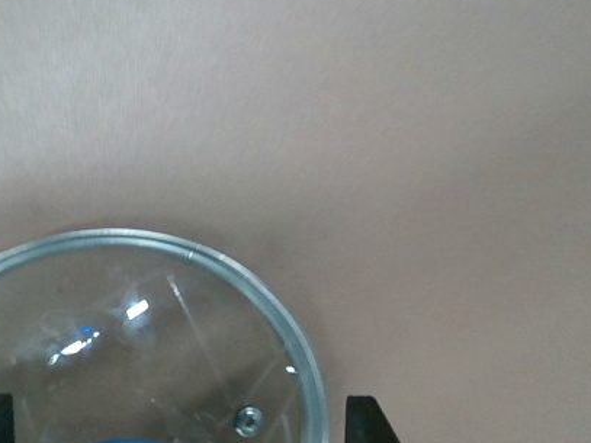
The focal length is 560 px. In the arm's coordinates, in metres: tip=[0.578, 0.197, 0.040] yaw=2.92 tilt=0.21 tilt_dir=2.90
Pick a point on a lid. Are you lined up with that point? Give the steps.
Lid: at (121, 333)
Going straight down, the gripper lands at: (165, 352)
Gap right in the image: about -0.016 m
Gap up in the image: about 0.009 m
Image right, in the arm's axes = (cos(yaw), sin(yaw)) = (cos(2.92), sin(2.92)) = (-0.976, 0.220)
Image up, in the arm's axes = (-sin(yaw), cos(yaw)) = (-0.220, -0.976)
Move = gap right * image right + gap up * image up = -0.016 * (-0.976, 0.220) + 0.009 * (-0.220, -0.976) = (0.014, -0.012) m
Target = tip + move = (0.578, 0.197) + (0.014, -0.012) = (0.592, 0.185) m
Length of the move = sqrt(0.014^2 + (-0.012)^2) = 0.018 m
Lined up (within 0.02 m)? 0.018 < 0.02, so yes
